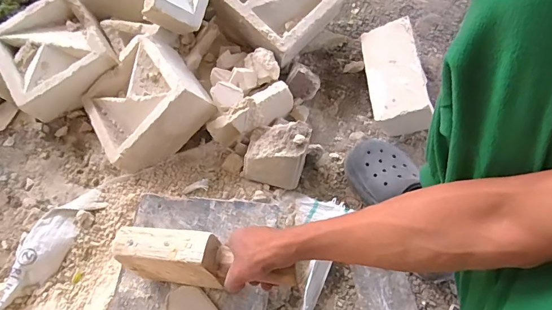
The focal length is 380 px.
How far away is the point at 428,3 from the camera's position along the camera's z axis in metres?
0.887

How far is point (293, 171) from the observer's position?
68.2cm

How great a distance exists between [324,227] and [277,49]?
42.5cm

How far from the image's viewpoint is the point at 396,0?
0.889 meters

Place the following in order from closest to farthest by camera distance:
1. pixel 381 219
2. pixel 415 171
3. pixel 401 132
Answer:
1. pixel 381 219
2. pixel 415 171
3. pixel 401 132

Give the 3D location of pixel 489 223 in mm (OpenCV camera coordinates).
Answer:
(182, 59, 322)

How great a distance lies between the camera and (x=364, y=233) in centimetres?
38.9

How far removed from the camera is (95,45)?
2.388 feet

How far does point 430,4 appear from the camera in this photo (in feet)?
2.905

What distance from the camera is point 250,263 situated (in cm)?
46.5

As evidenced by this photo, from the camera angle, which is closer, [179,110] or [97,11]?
[179,110]

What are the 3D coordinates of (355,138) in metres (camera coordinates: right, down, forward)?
(0.164, -0.034, 0.779)

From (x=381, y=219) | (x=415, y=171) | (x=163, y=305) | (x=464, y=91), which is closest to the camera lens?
(x=464, y=91)

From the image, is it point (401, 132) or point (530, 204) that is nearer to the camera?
point (530, 204)

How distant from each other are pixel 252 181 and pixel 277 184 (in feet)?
0.163

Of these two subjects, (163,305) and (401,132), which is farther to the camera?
(401,132)

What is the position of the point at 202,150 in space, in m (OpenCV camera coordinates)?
(-0.150, -0.010, 0.767)

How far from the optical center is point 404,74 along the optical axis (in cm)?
70.5

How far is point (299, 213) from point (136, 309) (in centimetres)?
31.1

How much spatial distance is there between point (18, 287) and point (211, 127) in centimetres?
43.5

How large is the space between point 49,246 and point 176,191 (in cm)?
23.4

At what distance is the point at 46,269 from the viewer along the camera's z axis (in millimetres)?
659

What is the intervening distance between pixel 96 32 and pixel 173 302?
53.7 centimetres
